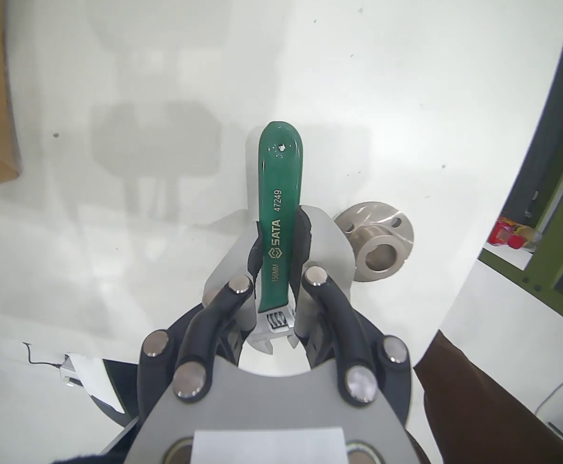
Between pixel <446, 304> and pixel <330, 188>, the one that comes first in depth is pixel <330, 188>.
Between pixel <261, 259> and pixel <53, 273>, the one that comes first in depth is pixel <261, 259>.
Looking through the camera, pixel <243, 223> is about 15.0 centimeters away.
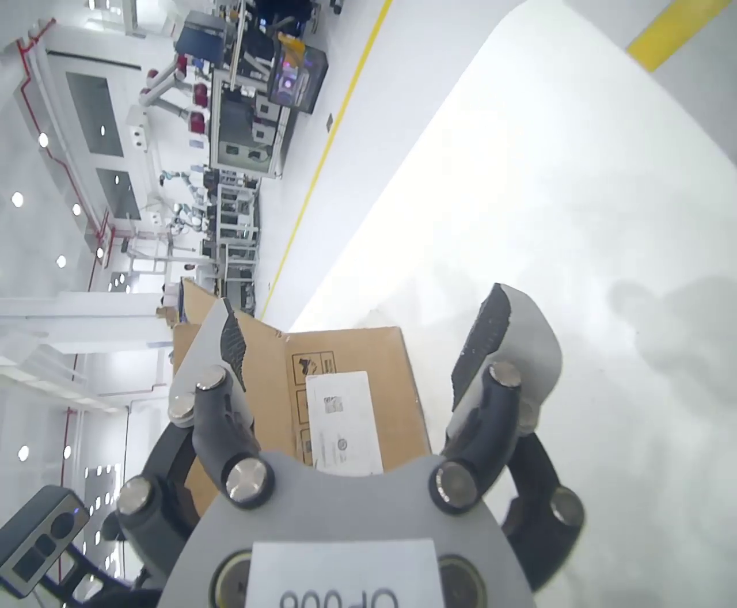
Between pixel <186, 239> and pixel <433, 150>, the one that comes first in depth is pixel <433, 150>.
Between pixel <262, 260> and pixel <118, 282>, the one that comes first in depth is pixel <262, 260>.
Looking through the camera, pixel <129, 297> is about 593.0 centimeters away.
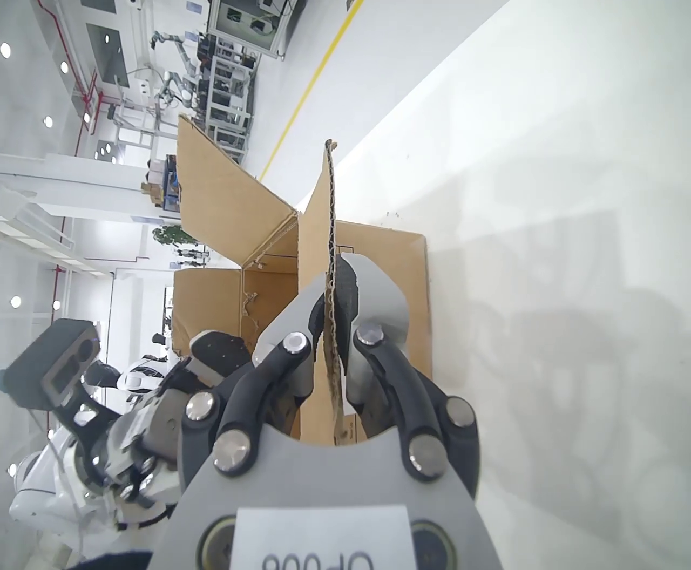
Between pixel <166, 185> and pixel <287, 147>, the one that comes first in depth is pixel <287, 147>.
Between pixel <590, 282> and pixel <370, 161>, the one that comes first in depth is pixel <590, 282>.
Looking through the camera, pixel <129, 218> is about 579.8 centimeters away.
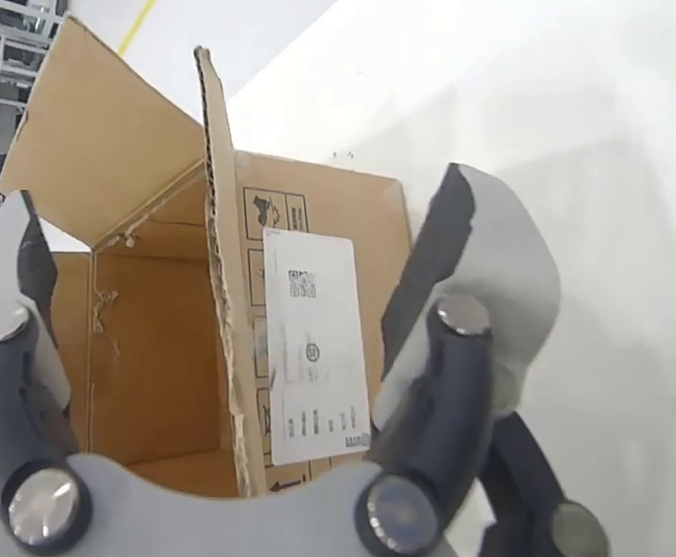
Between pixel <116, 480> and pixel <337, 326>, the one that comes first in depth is pixel <116, 480>.
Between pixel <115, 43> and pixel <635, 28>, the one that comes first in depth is pixel <635, 28>.
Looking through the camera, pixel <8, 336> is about 7.7 centimeters away.
